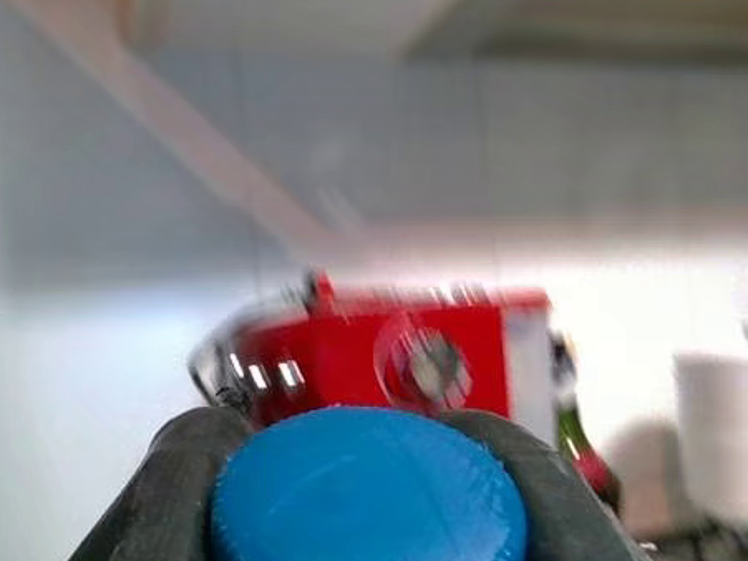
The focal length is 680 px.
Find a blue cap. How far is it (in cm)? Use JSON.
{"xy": [370, 528], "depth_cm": 6.4}
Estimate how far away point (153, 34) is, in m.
0.621
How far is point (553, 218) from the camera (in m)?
0.801
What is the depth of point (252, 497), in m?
0.069
